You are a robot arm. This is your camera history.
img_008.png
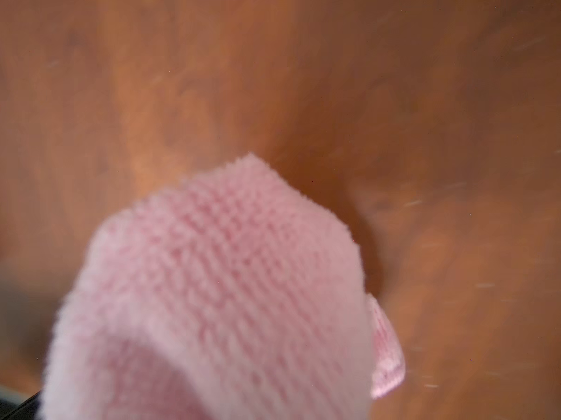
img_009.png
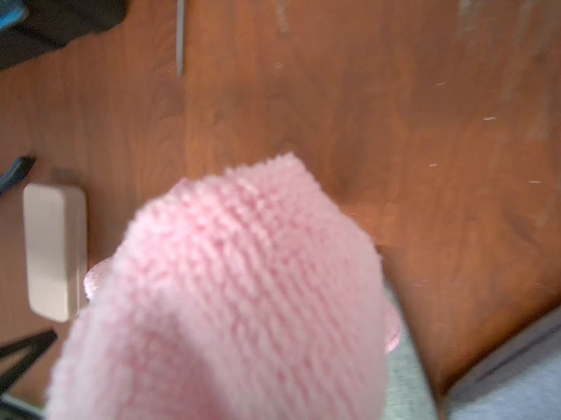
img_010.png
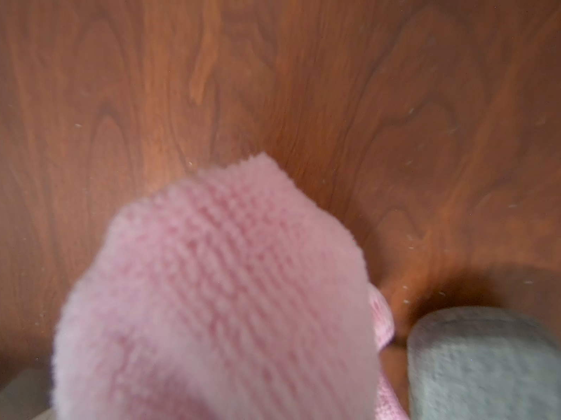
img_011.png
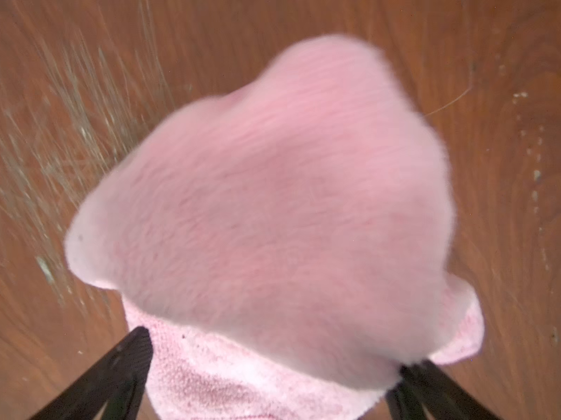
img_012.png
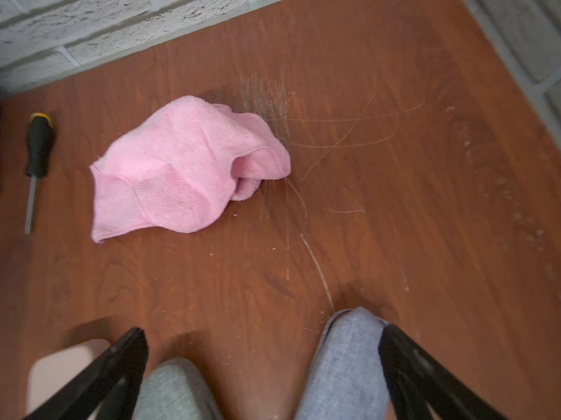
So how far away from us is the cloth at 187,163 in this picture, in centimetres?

about 23.2 centimetres

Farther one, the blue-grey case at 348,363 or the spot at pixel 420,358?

the blue-grey case at 348,363

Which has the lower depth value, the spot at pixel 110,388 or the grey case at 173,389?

the spot at pixel 110,388

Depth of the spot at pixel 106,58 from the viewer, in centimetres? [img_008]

about 11.1 centimetres

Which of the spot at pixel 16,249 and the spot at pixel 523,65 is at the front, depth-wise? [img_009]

the spot at pixel 523,65

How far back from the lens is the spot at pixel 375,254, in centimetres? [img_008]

about 12.6 centimetres

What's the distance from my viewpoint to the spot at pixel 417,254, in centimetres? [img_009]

about 21.3 centimetres

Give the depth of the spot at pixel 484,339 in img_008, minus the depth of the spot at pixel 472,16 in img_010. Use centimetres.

4.6 centimetres

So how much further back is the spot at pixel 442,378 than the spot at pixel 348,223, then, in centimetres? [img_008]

about 2.8 centimetres

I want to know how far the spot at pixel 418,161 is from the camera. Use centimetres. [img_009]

about 20.3 centimetres

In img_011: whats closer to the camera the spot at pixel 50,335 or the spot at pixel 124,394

the spot at pixel 124,394

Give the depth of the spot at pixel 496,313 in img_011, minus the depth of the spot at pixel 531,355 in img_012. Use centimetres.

-4.8 centimetres

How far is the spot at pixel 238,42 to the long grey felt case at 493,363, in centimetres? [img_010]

about 16.5 centimetres

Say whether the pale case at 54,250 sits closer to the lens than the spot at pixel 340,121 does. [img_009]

no

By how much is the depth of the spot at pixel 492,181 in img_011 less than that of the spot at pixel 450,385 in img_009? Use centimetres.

8.5 centimetres

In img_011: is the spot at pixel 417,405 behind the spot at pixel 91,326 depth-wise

no

